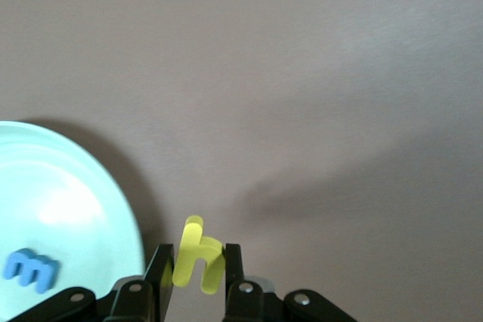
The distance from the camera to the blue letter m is 23.8 cm.
